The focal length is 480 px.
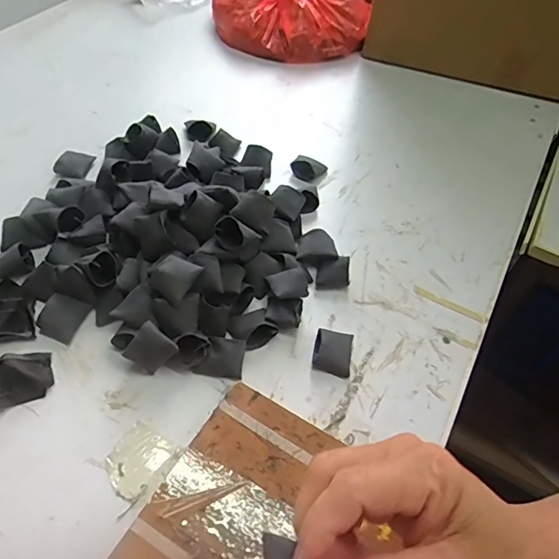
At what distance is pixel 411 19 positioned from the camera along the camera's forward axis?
108.6 centimetres

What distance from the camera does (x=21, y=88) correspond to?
0.710 m

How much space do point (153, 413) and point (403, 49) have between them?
1.096 m

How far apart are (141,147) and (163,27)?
0.354 metres

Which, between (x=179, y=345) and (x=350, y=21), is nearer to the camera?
(x=179, y=345)

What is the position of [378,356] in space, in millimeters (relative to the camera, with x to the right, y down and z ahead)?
(96, 74, 464)

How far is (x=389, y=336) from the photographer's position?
479 millimetres

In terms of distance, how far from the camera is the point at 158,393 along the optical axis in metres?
0.426

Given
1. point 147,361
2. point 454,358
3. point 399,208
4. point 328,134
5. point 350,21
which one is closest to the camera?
point 147,361

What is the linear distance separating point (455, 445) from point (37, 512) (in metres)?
0.887

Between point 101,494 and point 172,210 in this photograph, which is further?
point 172,210

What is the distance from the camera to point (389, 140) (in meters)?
0.668

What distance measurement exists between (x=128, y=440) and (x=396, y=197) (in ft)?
1.389

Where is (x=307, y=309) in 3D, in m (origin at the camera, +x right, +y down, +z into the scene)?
(0.029, 0.030, 0.492)

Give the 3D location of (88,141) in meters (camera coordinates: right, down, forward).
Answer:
(-0.252, -0.183, 0.632)

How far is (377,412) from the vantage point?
42.8 centimetres

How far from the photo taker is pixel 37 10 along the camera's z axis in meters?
0.862

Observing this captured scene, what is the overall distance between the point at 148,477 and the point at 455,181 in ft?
1.767

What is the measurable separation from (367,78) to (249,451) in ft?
2.050

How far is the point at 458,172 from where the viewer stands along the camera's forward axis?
26.58 inches

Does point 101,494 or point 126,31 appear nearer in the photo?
point 101,494

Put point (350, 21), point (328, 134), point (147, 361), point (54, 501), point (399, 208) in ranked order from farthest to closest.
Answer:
1. point (350, 21)
2. point (328, 134)
3. point (399, 208)
4. point (147, 361)
5. point (54, 501)

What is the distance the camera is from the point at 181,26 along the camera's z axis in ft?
2.738
